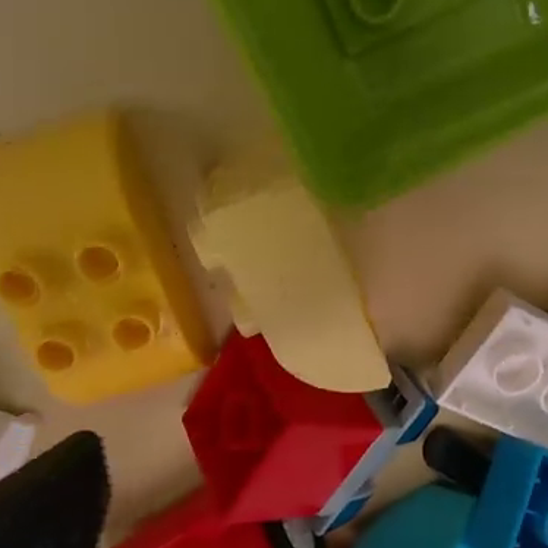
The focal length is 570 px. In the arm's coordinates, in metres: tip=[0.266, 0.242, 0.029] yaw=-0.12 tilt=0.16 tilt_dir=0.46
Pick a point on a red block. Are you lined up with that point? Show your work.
Red block: at (260, 424)
Going straight down, the gripper lands at: (312, 355)
Gap right in the picture ~ -0.013 m
Gap up in the picture ~ -0.021 m
Picture right, in the arm's axes = (cos(yaw), sin(yaw)) = (cos(-0.12), sin(-0.12)) = (0.993, -0.120)
Picture up, in the arm's axes = (-sin(yaw), cos(yaw)) = (0.120, 0.993)
Move = gap right * picture right + gap up * picture up = -0.013 * (0.993, -0.120) + (-0.021) * (0.120, 0.993) = (-0.015, -0.019) m
Target = tip + move = (0.266, 0.242) + (-0.015, -0.019) = (0.251, 0.223) m
Distance to move = sqrt((-0.015)**2 + (-0.019)**2) = 0.024 m
Lined up (within 0.02 m)? 0.024 >= 0.02, so no
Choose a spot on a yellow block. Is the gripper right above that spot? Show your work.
Yellow block: at (84, 257)
Going straight down, the gripper lands at: (312, 355)
Gap right in the picture ~ -0.047 m
Gap up in the picture ~ 0.023 m
Picture right, in the arm's axes = (cos(yaw), sin(yaw)) = (cos(-0.12), sin(-0.12)) = (0.993, -0.120)
Picture up, in the arm's axes = (-sin(yaw), cos(yaw)) = (0.120, 0.993)
Move = gap right * picture right + gap up * picture up = -0.047 * (0.993, -0.120) + 0.023 * (0.120, 0.993) = (-0.044, 0.028) m
Target = tip + move = (0.266, 0.242) + (-0.044, 0.028) = (0.222, 0.270) m
Distance to move = sqrt((-0.044)**2 + 0.028**2) = 0.052 m
Lined up (within 0.02 m)? 0.052 >= 0.02, so no
